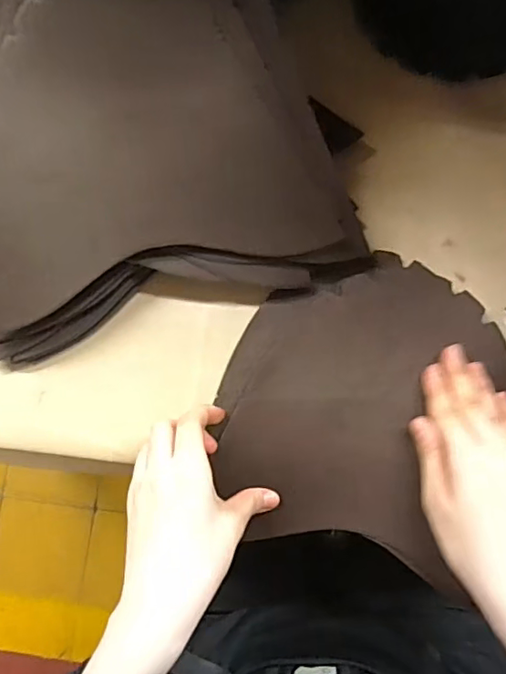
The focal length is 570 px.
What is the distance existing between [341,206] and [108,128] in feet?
0.554

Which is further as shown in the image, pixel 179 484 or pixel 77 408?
pixel 77 408

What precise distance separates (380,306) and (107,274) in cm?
20.0

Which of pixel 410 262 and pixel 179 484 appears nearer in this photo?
pixel 179 484

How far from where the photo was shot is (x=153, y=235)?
0.423 metres

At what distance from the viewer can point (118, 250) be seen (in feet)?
1.382

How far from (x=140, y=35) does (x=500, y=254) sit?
295 millimetres

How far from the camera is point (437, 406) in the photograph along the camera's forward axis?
39.2 centimetres

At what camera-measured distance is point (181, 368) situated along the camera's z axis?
0.433m

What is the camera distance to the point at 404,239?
17.55 inches

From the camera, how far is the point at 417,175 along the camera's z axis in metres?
0.460

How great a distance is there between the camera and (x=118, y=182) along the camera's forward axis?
0.417m

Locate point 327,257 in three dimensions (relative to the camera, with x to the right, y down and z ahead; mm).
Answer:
(53, -55, 423)

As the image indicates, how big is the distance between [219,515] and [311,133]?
26.3cm

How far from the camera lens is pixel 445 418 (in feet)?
1.259

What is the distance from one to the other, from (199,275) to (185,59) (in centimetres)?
14.1

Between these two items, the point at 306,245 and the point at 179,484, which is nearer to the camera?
the point at 179,484

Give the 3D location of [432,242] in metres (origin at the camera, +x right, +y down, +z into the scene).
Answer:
(0.134, -0.069, 0.445)

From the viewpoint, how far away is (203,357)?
1.418ft

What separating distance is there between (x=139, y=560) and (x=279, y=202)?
0.846ft

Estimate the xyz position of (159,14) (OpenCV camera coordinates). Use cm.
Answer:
(-6.3, -21.1, 41.1)
